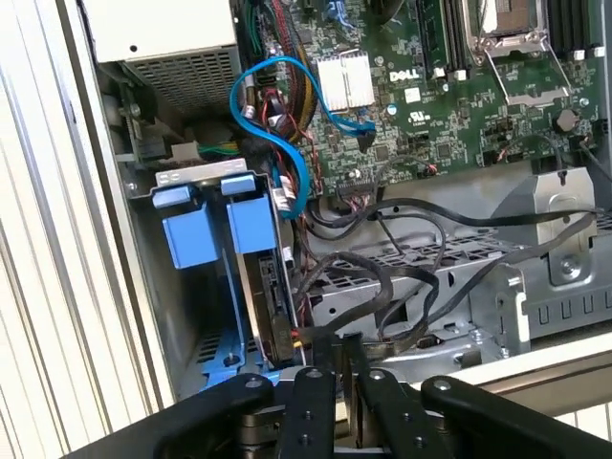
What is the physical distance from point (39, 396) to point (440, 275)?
359 mm

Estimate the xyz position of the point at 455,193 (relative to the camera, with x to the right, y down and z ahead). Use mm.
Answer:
(147, -40, 369)

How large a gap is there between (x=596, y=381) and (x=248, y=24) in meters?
0.325

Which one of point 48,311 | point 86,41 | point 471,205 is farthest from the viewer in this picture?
point 471,205

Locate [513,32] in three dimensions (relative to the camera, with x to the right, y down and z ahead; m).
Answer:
(0.190, -0.184, 0.342)

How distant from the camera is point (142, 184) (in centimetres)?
20.2

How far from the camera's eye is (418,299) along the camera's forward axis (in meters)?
0.275

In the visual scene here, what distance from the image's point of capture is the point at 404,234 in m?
0.364

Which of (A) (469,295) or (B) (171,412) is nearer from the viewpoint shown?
(B) (171,412)

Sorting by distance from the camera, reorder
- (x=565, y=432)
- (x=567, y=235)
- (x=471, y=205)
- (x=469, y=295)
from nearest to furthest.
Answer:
1. (x=565, y=432)
2. (x=567, y=235)
3. (x=469, y=295)
4. (x=471, y=205)

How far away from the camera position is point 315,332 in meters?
0.202

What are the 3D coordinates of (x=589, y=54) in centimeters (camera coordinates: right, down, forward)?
(26.3, -16.7, 34.7)

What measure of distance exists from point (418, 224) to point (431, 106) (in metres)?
0.109

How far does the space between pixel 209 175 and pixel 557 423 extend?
0.164 m

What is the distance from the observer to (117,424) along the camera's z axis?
346mm

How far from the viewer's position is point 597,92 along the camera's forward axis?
0.362 meters

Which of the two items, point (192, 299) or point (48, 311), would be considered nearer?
point (192, 299)

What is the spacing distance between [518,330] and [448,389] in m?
0.150

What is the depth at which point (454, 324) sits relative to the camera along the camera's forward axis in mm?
280

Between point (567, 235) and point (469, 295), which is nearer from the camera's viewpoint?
point (567, 235)

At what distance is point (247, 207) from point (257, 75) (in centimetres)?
17.4

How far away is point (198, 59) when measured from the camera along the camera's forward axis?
18.3 cm

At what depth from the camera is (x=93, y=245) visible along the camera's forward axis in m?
0.331
